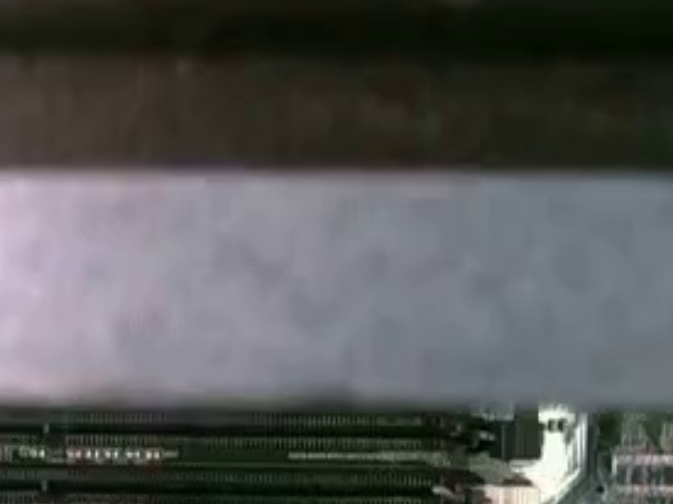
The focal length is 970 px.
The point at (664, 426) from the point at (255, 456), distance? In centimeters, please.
7.6 cm
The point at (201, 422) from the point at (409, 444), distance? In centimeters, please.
3.8 cm
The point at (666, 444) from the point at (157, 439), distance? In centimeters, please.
9.4 cm
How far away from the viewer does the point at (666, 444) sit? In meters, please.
0.187 m
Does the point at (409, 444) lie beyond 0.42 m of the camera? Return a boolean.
false
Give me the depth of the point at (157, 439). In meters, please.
0.171 m
